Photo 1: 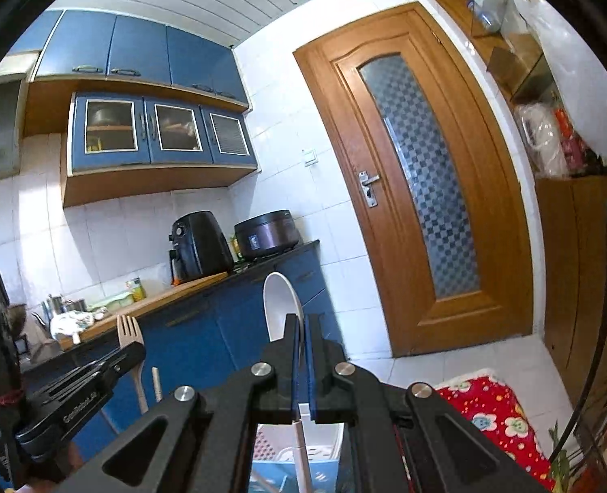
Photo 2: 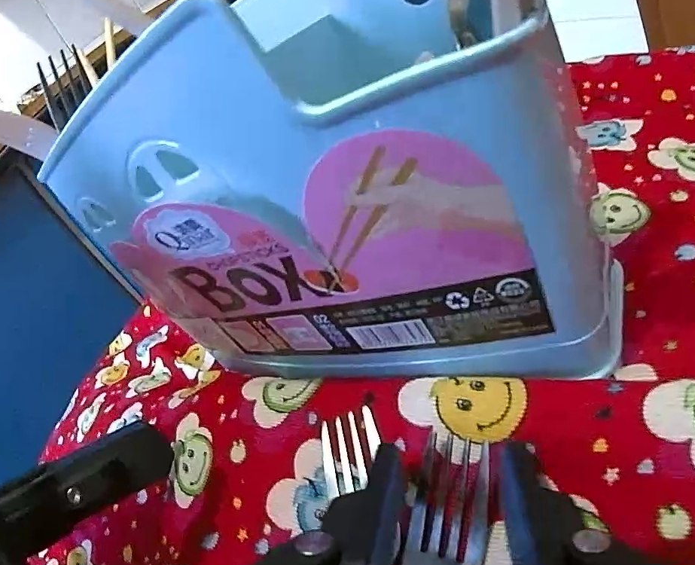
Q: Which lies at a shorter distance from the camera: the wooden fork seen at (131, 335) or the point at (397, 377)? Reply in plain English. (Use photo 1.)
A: The closer one is the wooden fork seen at (131, 335).
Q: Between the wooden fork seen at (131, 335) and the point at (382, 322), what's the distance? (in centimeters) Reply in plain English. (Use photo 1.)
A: 133.7cm
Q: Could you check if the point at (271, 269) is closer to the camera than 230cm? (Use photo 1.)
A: Yes.
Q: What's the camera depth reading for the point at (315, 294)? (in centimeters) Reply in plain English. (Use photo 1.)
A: Somewhere near 130.1cm.
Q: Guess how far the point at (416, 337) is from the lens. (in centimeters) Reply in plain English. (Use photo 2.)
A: It's 13.3cm away.
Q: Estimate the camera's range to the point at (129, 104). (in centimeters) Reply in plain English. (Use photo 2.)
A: Somewhere near 10.3cm.
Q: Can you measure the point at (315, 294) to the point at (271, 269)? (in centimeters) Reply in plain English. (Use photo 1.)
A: I get 36.1cm.
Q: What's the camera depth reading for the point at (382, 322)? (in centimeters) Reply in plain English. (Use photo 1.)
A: 131.4cm.
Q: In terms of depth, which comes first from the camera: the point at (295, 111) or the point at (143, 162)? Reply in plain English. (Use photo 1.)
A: I'd say the point at (143, 162).
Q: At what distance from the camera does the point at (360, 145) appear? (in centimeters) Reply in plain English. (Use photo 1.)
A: It's roughly 115.5cm from the lens.
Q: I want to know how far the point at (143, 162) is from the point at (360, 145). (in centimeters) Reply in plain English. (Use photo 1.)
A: Best guess: 100.7cm.
